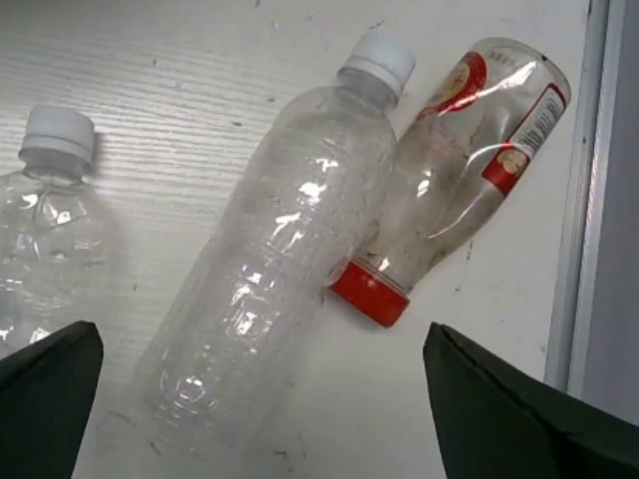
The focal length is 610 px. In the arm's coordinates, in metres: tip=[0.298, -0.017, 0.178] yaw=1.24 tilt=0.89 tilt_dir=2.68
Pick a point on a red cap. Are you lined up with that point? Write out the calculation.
Red cap: pixel (360, 286)
Spot straight below the gripper: (231, 304)
Gap right in the picture ≈ 0.062 m
Gap up in the picture ≈ 0.008 m
Picture right, in the arm's axes = (cos(yaw), sin(yaw)) = (cos(1.24), sin(1.24)) = (0.325, 0.946)
Picture up, in the arm's axes = (-sin(yaw), cos(yaw)) = (-0.946, 0.325)
Move = gap right × picture right + gap up × picture up = 0.062 × (0.325, 0.946) + 0.008 × (-0.946, 0.325) = (0.013, 0.061) m
Target = tip + move = (0.298, -0.017) + (0.013, 0.061) = (0.311, 0.044) m
Distance to move = √(0.013² + 0.061²) = 0.062 m
Lined up (within 0.02 m)? 0.062 ≥ 0.02, so no
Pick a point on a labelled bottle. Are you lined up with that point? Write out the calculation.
Labelled bottle: pixel (213, 371)
Spot straight below the gripper: (231, 304)
Gap right in the picture ≈ -0.008 m
Gap up in the picture ≈ -0.029 m
Picture right, in the arm's axes = (cos(yaw), sin(yaw)) = (cos(1.24), sin(1.24)) = (0.325, 0.946)
Picture up, in the arm's axes = (-sin(yaw), cos(yaw)) = (-0.946, 0.325)
Move = gap right × picture right + gap up × picture up = -0.008 × (0.325, 0.946) + (-0.029) × (-0.946, 0.325) = (0.025, -0.017) m
Target = tip + move = (0.298, -0.017) + (0.025, -0.017) = (0.323, -0.034) m
Distance to move = √(0.025² + (-0.017)²) = 0.030 m
Lined up (within 0.02 m)? 0.030 ≥ 0.02, so no
